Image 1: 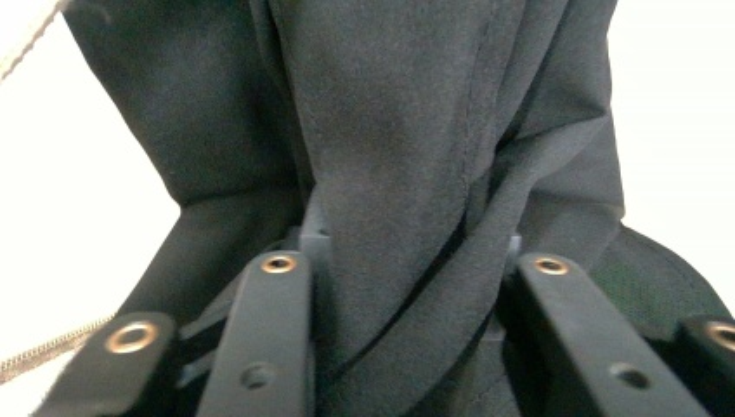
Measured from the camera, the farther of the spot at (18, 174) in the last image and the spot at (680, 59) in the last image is the spot at (680, 59) in the last image.
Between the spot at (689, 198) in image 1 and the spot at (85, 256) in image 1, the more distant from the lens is the spot at (689, 198) in image 1.
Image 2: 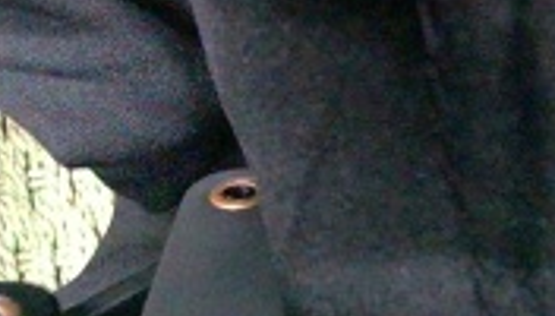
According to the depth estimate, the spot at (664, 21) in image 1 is 8 inches from the camera.
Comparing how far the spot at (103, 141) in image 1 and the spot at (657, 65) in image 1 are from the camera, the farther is the spot at (657, 65) in image 1.
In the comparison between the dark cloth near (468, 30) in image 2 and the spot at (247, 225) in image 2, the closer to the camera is the dark cloth near (468, 30) in image 2.
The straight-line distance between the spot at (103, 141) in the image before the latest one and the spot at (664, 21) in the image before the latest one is 11 inches.
